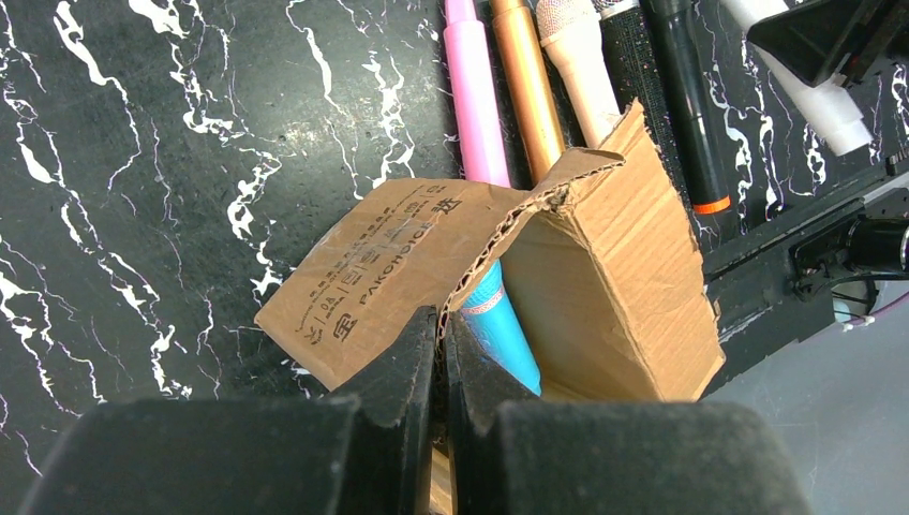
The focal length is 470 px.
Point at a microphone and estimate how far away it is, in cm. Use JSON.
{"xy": [512, 21], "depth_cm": 36.2}
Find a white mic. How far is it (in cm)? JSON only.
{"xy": [576, 21], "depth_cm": 36.3}
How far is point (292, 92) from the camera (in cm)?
34.0
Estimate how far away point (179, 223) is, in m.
0.33
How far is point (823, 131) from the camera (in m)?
0.38
